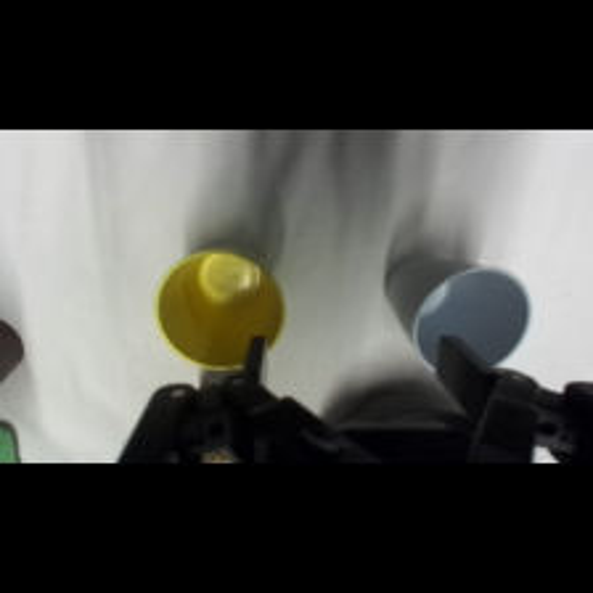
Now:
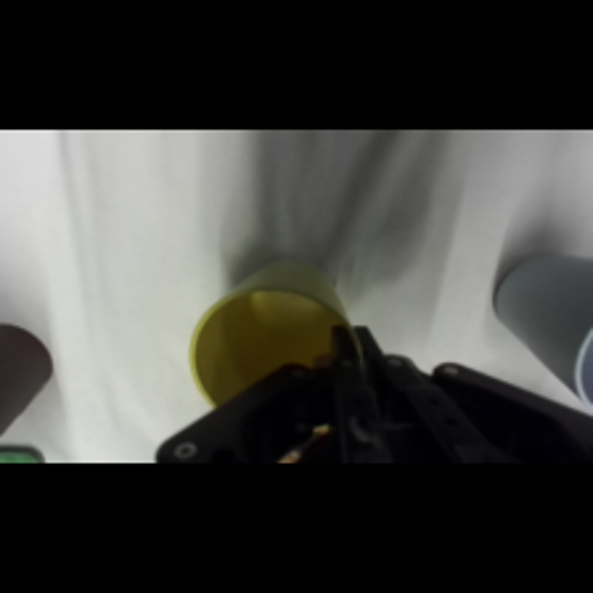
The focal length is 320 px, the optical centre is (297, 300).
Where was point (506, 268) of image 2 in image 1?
[393, 265]
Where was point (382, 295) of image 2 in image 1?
[298, 286]
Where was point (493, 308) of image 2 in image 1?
[385, 294]
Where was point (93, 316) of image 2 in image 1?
[59, 306]
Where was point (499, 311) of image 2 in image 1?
[389, 297]
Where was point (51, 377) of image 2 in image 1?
[22, 359]
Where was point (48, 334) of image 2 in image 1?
[20, 321]
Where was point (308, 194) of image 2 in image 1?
[233, 207]
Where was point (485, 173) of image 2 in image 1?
[369, 191]
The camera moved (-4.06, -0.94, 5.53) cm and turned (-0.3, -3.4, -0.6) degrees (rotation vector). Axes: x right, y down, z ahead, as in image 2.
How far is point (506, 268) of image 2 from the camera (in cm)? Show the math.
In image 1: (393, 265)
Lens distortion: small
With the camera's turn undone = (393, 265) rotated by (0.3, 3.4, 0.6) degrees = (415, 264)
Shift in x = 415 - 506 = -91 px
Pixels from centre = 415 - 297 = 118 px
Depth = (focal length · move right - pixels from centre · move ahead) / shift = (320 · (-4.06) - 118 · 5.53) / (-91) = (-1299.2 - 652.54) / (-91) = -1951.74 / (-91) = 21.4 cm
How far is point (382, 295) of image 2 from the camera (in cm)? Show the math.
In image 1: (298, 286)
Lens distortion: small
With the camera's turn undone = (298, 286) rotated by (0.3, 3.4, 0.6) degrees = (317, 284)
Shift in x = 317 - 382 = -65 px
Pixels from centre = 317 - 297 = 20 px
Depth = (focal length · move right - pixels from centre · move ahead) / shift = (320 · (-4.06) - 20 · 5.53) / (-65) = (-1299.2 - 110.6) / (-65) = -1409.8 / (-65) = 21.7 cm
